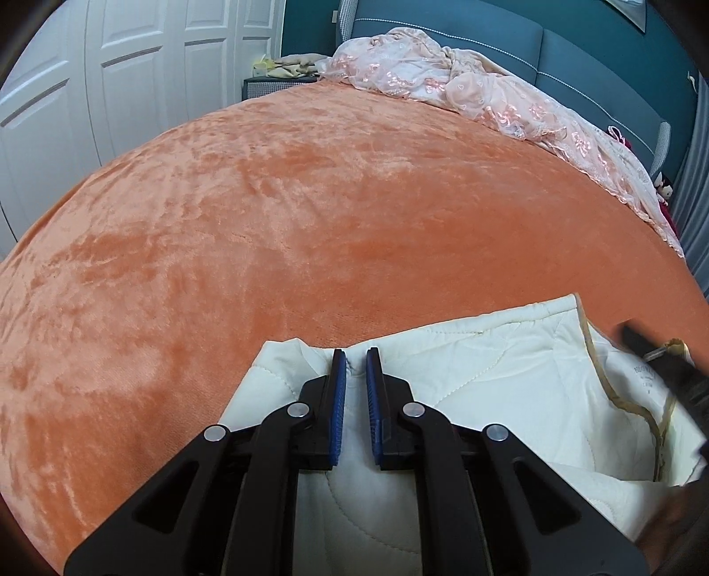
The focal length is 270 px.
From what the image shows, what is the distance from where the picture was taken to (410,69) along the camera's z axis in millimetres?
650

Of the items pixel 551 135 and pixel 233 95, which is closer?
pixel 551 135

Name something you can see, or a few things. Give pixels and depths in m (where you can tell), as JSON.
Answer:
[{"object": "cream quilted garment", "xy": [510, 381], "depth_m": 0.111}, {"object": "bed", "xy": [310, 222], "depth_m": 0.174}, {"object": "teal headboard", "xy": [576, 49]}]

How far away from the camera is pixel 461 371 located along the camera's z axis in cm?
11.4

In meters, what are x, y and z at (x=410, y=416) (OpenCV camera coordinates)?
(0.017, 0.039, 0.074)

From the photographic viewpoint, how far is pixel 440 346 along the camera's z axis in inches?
4.85

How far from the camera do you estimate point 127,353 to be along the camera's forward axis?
0.301ft

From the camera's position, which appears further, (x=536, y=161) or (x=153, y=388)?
(x=536, y=161)

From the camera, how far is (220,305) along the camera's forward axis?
120 millimetres

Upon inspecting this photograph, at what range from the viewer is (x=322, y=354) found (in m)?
0.113

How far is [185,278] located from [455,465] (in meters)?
0.146

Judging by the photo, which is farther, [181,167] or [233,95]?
[233,95]

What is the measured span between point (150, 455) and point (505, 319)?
0.184m

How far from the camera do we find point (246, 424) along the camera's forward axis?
85 mm

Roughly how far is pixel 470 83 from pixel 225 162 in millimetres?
794

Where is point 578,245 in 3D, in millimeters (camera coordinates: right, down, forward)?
(249, -46, 225)

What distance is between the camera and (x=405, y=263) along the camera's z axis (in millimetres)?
160

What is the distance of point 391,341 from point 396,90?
0.818 metres
